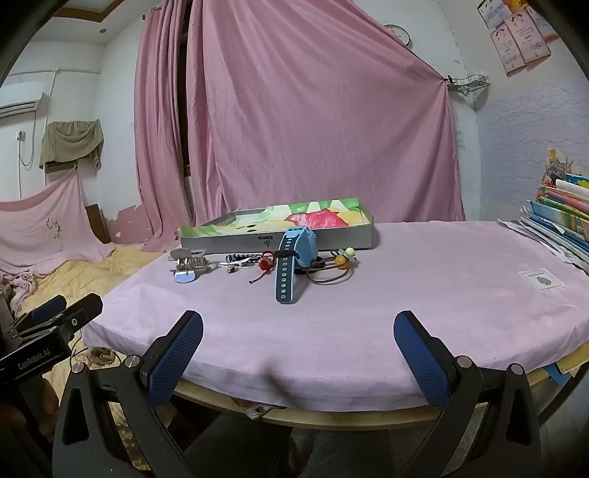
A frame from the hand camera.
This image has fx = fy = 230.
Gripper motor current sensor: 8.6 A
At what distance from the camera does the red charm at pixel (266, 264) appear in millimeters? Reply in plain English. About 300 mm from the camera.
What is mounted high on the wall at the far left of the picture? An air conditioner
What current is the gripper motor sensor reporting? The gripper motor current sensor reads 8.6 A.
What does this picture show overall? A robot gripper faces a cloth-covered table holding a watch, a few small items, a shallow box and a stack of books and papers, in a room with pink curtains.
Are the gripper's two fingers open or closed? The gripper's two fingers are open.
